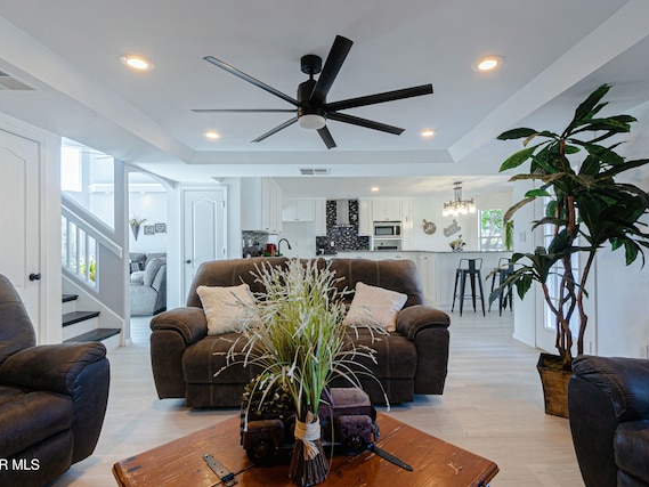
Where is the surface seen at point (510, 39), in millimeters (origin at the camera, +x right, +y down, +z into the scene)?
(1067, -1171, 1939)

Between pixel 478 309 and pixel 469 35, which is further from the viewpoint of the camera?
pixel 478 309

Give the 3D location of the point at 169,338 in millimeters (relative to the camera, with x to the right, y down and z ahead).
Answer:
(-1078, 658, 2358)

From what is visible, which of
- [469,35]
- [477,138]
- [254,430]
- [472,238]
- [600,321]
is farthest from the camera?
[472,238]

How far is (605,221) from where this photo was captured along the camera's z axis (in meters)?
2.04

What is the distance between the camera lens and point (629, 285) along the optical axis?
98.0 inches

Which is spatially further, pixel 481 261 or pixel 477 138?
pixel 481 261

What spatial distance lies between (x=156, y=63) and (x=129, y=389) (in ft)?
8.22

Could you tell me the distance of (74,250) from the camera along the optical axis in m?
4.13

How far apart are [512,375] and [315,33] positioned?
3.14 metres

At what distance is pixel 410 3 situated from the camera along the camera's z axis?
5.40 ft

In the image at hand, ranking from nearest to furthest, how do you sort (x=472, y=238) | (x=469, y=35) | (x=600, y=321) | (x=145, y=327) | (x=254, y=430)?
(x=254, y=430)
(x=469, y=35)
(x=600, y=321)
(x=145, y=327)
(x=472, y=238)

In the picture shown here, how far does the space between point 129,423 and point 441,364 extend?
217 centimetres

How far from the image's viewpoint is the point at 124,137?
305 cm

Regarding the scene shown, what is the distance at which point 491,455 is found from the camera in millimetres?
1882

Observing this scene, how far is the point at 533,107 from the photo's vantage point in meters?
2.49

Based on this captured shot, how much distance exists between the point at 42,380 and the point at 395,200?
7.86m

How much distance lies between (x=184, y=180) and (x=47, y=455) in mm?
4329

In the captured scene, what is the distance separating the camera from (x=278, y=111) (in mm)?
2223

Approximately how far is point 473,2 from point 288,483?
216 cm

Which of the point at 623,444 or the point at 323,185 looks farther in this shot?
the point at 323,185

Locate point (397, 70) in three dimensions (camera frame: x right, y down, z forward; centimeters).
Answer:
(50, -118, 231)

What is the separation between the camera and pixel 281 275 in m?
1.09
